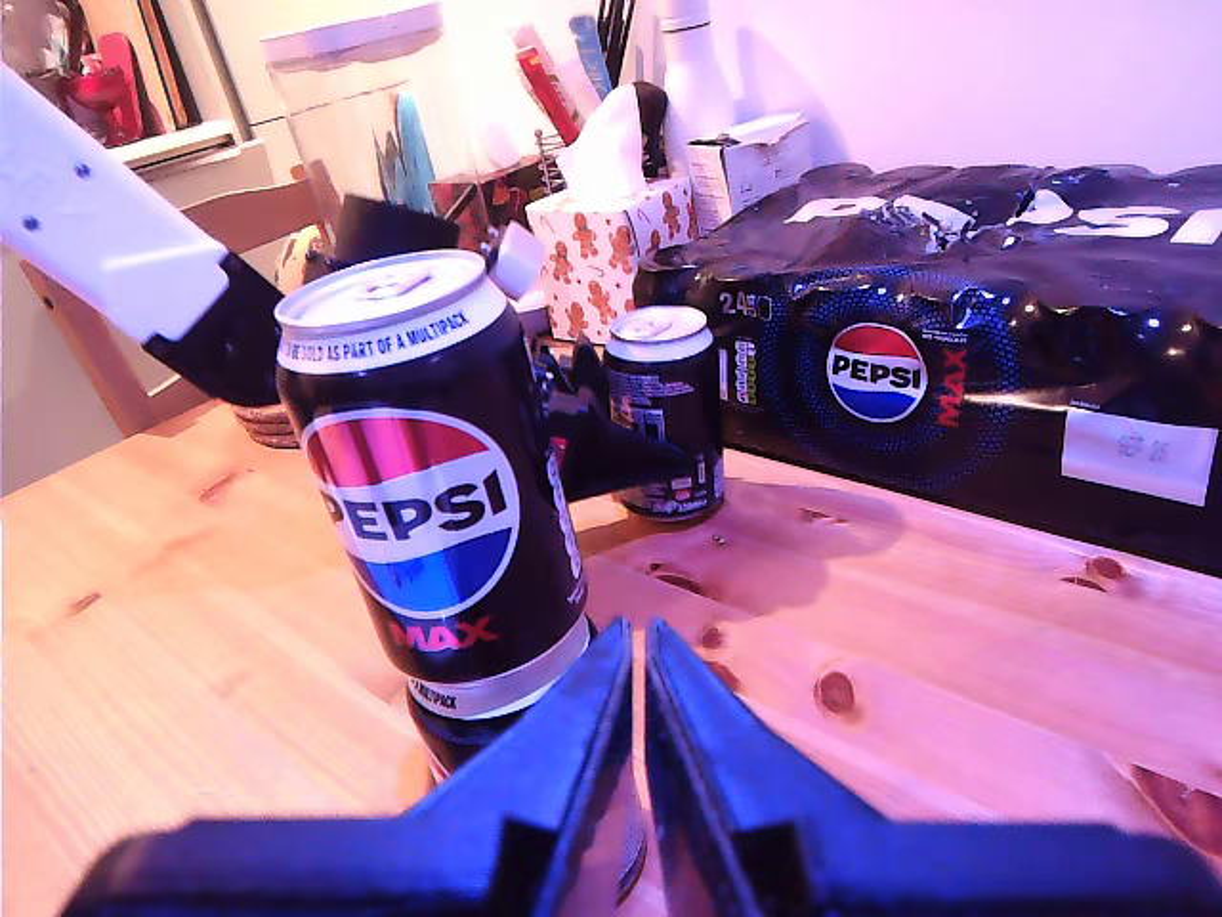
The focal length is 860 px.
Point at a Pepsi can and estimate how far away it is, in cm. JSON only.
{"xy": [409, 392], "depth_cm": 20.4}
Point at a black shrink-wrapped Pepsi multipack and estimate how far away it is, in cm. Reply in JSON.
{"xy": [986, 339], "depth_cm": 42.4}
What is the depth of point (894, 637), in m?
0.399
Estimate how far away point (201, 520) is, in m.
0.634
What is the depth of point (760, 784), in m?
0.084
